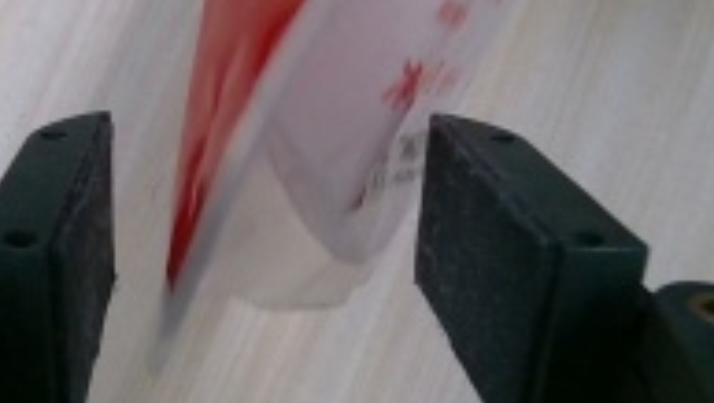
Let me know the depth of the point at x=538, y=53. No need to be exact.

26 cm

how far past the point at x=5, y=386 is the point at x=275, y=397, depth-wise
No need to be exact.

14 cm

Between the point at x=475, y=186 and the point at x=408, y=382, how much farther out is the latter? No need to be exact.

13 cm

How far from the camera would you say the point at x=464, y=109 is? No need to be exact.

25 cm

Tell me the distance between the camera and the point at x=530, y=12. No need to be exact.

26 cm

